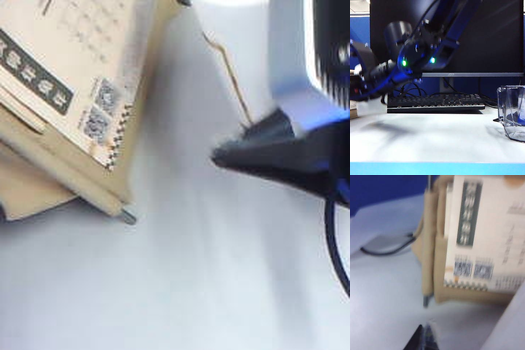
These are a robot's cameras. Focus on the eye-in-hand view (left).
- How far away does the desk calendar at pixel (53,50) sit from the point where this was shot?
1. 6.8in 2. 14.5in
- 2. 14.5in
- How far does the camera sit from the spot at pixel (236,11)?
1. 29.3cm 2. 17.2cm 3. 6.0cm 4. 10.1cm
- 1. 29.3cm
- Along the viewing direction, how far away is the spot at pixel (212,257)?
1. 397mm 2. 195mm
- 1. 397mm
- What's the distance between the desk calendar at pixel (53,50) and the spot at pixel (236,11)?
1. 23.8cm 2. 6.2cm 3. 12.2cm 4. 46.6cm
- 3. 12.2cm
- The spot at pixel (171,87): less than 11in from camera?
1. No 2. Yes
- 1. No
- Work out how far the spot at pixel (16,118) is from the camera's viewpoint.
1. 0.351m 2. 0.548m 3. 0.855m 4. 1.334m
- 1. 0.351m
